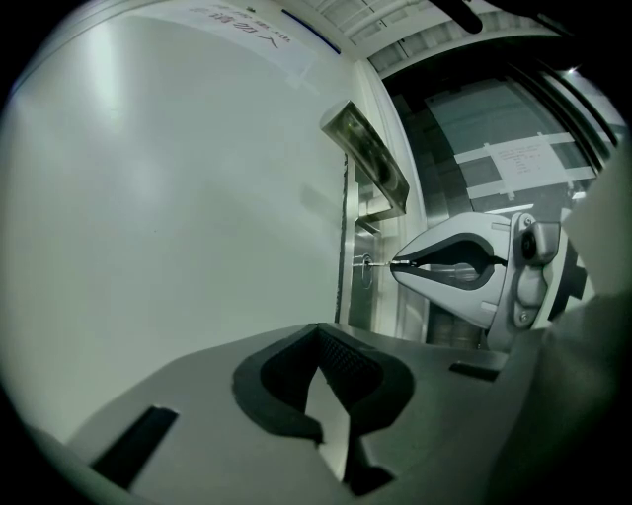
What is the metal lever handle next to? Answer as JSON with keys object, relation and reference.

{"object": "metal lever handle", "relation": "on", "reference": "white door"}

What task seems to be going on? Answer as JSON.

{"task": "using a key at a door lock"}

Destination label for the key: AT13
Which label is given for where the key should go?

The key should go to AT13.

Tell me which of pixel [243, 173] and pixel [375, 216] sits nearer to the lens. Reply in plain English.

Pixel [243, 173] sits closer.

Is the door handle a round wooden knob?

No, the door handle is a shiny metal lever.

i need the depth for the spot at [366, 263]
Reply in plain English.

Maybe 16.4 cm.

